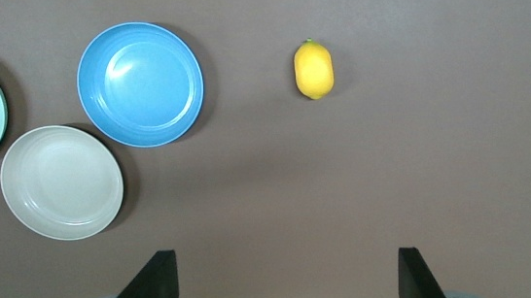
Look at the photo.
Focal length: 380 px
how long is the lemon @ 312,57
About 9.2 cm.
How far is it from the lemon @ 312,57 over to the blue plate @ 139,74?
About 28.4 cm.
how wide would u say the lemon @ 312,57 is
About 5.5 cm.
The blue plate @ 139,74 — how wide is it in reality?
About 19.7 cm.
